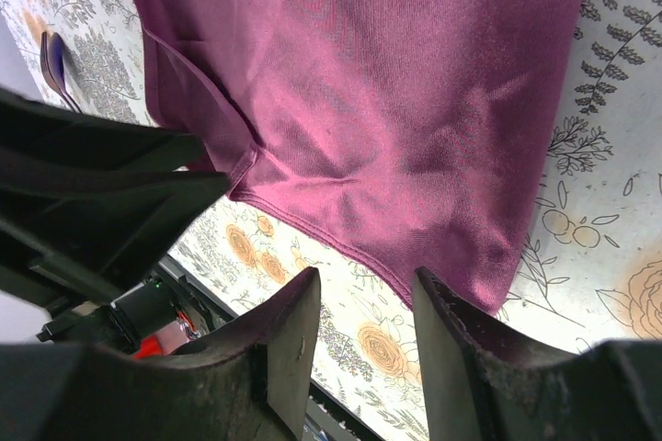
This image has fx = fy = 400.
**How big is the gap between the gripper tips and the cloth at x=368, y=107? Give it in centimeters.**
Approx. 6.8 cm

